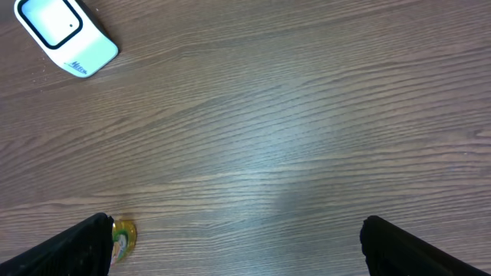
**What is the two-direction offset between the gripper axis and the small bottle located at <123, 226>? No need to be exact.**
Left 18 cm / down 21 cm.

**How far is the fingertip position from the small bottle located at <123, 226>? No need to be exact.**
About 35 cm.

